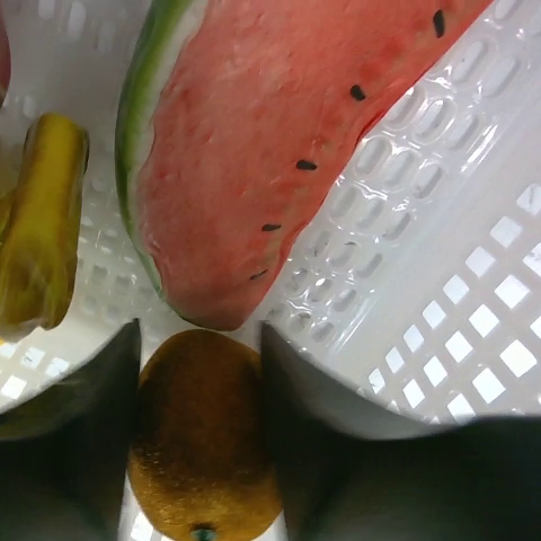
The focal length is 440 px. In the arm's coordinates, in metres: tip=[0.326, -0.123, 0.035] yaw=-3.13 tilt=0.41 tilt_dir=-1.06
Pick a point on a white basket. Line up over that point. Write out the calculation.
White basket: pixel (422, 287)
Where the gripper would land: (199, 333)
Offset right in the picture ≈ 0.069 m
Offset up in the picture ≈ 0.020 m
Picture right, in the arm's axes = (cos(yaw), sin(yaw)) = (cos(-3.13), sin(-3.13)) = (-1.000, -0.012)
Picture up, in the arm's axes = (-sin(yaw), cos(yaw)) = (0.012, -1.000)
Move = offset right · picture right + offset up · picture up = 0.069 · (-1.000, -0.012) + 0.020 · (0.012, -1.000) = (-0.069, -0.021) m
Target = tip + move = (0.326, -0.123) + (-0.069, -0.021) = (0.257, -0.144) m
Length of the move = √((-0.069)² + (-0.021)²) = 0.072 m
Lined up before moving (within 0.02 m)? 0.072 ≥ 0.02, so no
